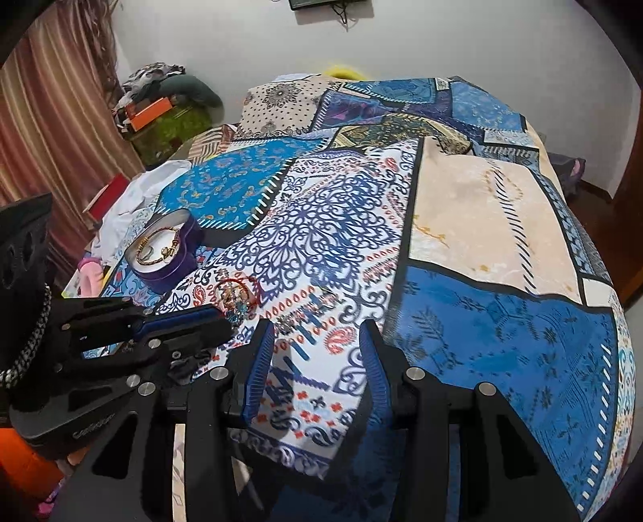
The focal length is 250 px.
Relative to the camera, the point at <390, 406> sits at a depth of 65 mm.
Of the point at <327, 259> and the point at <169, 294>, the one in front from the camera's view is the point at <327, 259>.
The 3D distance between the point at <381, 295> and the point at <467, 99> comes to 647 mm.
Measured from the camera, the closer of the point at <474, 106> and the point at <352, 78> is the point at <474, 106>.
